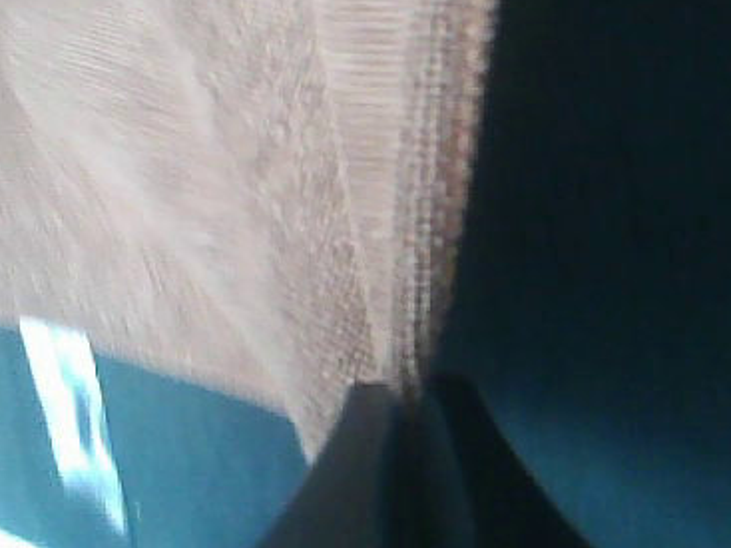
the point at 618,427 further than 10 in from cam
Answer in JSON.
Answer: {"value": false}
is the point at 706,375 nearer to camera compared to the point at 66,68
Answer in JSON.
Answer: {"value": true}
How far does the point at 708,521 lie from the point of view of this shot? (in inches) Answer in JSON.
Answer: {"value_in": 6.5}
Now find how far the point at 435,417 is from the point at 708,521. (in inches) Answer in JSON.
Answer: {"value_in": 3.2}
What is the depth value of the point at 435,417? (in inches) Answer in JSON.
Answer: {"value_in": 4.2}
